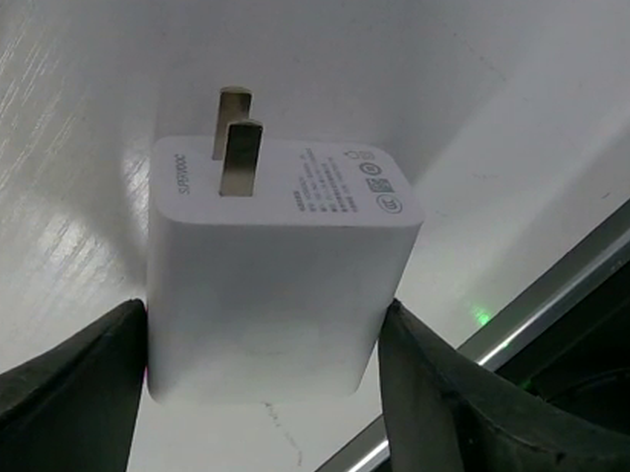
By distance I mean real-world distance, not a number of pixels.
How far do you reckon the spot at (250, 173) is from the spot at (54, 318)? approx. 0.075 m
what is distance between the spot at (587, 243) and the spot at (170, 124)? approx. 0.130 m
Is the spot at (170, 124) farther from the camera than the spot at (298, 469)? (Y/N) N
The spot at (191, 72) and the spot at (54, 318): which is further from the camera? the spot at (54, 318)
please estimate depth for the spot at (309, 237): approx. 0.119 m
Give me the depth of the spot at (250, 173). approx. 0.117 m
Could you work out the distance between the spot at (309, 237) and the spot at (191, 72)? approx. 0.042 m
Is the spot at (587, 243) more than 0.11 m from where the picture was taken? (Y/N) Y
